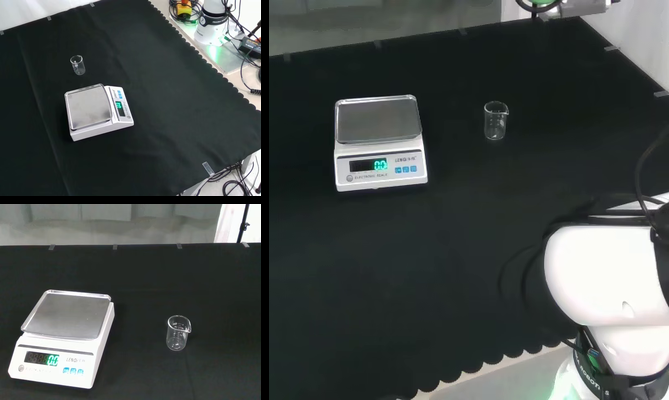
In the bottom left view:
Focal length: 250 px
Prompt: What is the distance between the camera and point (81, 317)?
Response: 613 mm

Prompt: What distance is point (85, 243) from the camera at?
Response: 1373 mm

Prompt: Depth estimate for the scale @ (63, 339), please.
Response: 571 mm

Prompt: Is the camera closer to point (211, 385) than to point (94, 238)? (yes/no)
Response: yes

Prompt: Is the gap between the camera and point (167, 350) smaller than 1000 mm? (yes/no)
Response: yes

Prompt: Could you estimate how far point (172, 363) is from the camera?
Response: 591 mm

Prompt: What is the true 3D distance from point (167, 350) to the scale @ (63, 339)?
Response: 252 mm

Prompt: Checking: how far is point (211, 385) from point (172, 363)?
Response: 95 mm

